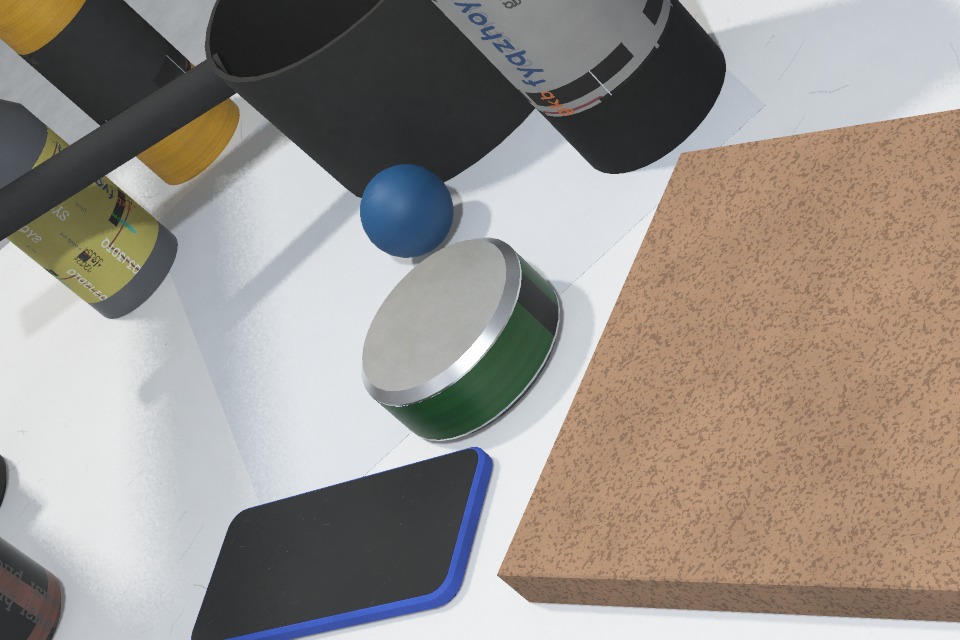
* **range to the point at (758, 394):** 749 millimetres.
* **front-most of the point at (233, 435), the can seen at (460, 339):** The can seen at (460, 339).
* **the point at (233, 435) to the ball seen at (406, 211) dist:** 139 millimetres.
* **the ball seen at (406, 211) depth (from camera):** 959 millimetres.
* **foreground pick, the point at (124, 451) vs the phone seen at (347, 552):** The phone seen at (347, 552).
